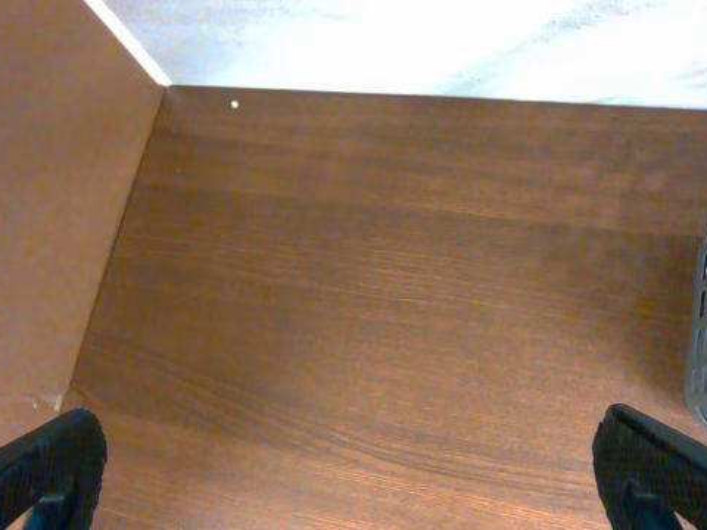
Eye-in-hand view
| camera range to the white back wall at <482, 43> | 0.474 m |
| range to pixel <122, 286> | 0.585 m |
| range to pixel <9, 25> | 0.463 m |
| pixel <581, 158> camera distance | 0.514 m |
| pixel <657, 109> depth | 0.512 m |
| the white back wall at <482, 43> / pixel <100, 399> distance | 0.565 m |
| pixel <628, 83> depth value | 0.486 m |
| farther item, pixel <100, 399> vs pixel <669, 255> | Pixel <100, 399> |
